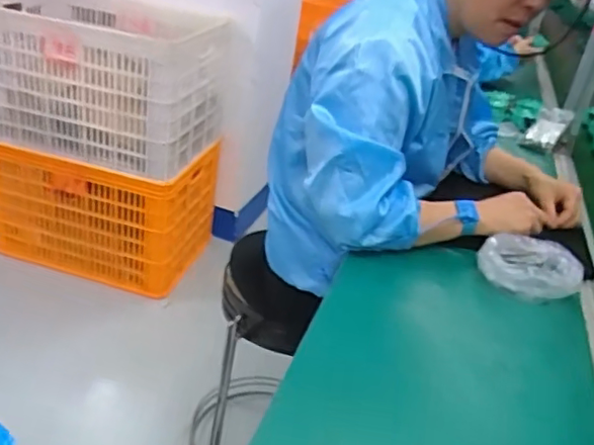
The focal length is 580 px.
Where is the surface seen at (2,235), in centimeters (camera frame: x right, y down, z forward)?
(-95.4, 4.1, 184.3)

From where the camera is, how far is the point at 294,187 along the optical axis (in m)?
0.904

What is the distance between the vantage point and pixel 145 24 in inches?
73.52

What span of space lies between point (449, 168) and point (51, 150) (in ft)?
3.833

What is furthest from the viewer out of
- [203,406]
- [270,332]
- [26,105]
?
[26,105]

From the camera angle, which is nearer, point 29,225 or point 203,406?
point 203,406

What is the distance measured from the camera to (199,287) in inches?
90.65

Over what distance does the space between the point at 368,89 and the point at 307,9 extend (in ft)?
5.640

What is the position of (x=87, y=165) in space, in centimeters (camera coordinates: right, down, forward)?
(-60.1, -16.4, 164.8)

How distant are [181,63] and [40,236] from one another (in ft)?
2.490

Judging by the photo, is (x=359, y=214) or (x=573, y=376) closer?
(x=573, y=376)

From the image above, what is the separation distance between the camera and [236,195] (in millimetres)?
2056

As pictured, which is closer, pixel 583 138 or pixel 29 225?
pixel 583 138

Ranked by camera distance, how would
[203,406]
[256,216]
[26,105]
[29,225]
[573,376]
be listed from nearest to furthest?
[573,376]
[203,406]
[26,105]
[29,225]
[256,216]

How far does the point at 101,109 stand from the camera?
1563mm

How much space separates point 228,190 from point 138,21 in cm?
62.8

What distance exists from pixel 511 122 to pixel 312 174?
780mm

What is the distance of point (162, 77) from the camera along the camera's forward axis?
1488mm

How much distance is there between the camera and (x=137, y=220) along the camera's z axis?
169.2 cm

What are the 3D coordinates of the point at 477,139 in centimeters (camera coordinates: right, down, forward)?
(32.2, -15.0, 107.0)

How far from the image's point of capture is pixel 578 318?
726mm

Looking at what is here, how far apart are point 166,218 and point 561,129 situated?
1039 mm

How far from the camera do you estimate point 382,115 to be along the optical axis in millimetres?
767
